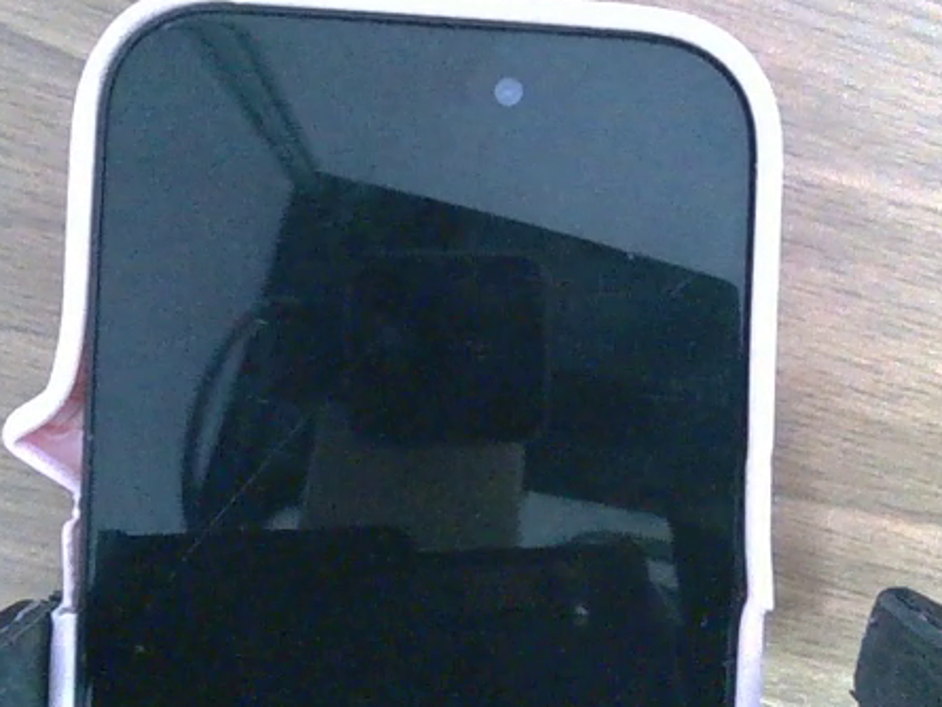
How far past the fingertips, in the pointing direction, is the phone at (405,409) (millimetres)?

9 mm

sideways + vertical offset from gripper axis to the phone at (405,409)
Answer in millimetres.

left by 7 mm, then up by 26 mm

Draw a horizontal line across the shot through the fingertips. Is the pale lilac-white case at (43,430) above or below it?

above

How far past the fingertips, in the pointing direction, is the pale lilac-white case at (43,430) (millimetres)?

11 mm

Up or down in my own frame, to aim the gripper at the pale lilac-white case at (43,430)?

up

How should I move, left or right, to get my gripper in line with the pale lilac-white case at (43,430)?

left

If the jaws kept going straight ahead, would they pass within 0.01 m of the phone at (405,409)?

no

